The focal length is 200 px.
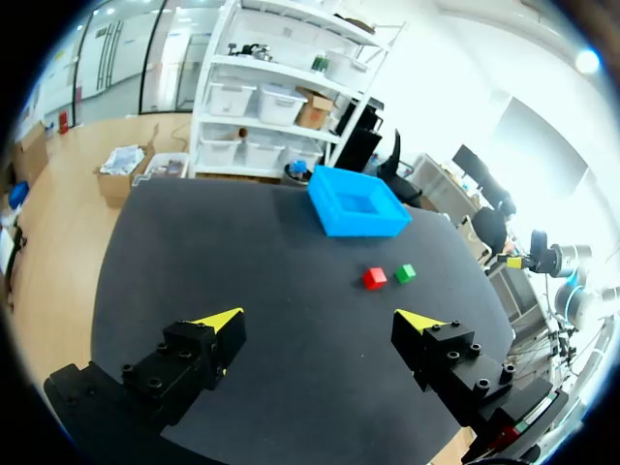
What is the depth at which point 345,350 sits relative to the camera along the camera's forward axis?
0.27m

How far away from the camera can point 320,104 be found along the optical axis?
3.918 feet

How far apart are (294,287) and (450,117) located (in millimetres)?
3143

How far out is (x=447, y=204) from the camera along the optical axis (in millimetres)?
2745

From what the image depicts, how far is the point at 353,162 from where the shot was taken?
182.9cm

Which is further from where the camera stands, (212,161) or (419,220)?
(212,161)

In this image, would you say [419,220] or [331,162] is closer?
[419,220]

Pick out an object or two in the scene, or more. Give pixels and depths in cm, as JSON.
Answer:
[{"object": "red cube", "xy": [375, 278], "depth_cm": 35.9}]

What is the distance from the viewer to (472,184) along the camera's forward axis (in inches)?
98.31

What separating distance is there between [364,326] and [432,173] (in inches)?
126.16

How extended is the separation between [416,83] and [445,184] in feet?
5.54

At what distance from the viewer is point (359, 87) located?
1.19 m

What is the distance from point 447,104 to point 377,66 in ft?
5.29

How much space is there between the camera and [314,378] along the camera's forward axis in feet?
0.74

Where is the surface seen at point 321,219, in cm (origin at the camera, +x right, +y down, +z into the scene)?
(0.5, -3.9, 44.5)

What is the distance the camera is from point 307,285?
0.32 m

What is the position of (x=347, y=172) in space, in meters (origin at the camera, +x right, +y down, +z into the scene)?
(0.074, -0.167, 0.509)

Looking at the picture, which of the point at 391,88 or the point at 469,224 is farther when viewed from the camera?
the point at 391,88
